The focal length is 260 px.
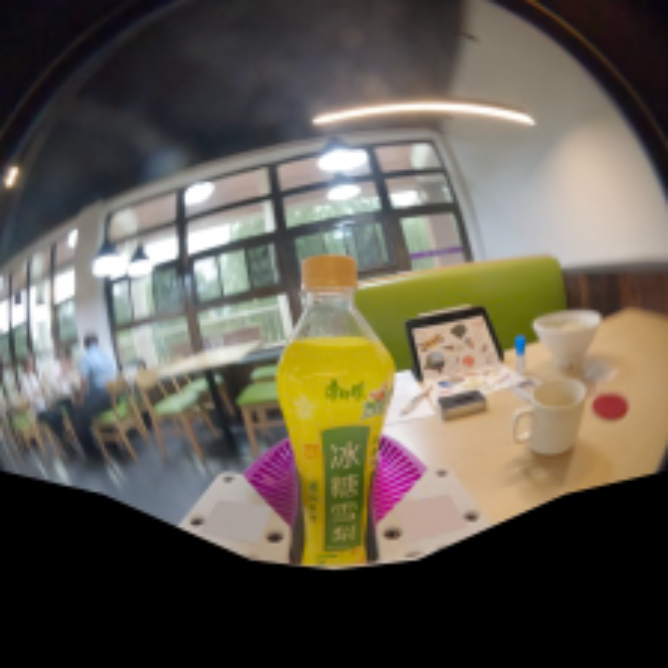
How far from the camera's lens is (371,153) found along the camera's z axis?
2.792 meters

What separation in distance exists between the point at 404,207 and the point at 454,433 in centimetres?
314.9

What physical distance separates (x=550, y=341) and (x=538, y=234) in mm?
1833

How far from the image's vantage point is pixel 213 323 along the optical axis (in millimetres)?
3017

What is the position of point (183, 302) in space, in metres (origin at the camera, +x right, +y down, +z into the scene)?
(-1.916, -0.376, 2.867)

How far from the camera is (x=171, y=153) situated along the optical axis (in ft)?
6.740

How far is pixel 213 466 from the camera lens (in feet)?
5.522

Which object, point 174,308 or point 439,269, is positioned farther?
point 174,308

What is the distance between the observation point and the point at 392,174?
2846 mm

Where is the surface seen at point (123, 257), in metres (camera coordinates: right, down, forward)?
(-2.950, -1.039, 2.578)

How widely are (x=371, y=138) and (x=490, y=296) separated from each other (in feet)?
9.033

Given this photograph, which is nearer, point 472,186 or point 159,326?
point 472,186

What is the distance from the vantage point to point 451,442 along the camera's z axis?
0.336 metres

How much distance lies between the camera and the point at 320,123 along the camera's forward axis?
2.464 metres

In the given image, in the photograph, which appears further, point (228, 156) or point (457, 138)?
point (228, 156)

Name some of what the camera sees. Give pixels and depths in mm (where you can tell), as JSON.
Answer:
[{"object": "wooden table", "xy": [478, 448], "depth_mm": 297}, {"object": "plastic bottle", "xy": [338, 418]}]

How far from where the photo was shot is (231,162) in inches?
102.29

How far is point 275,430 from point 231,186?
2.964 m
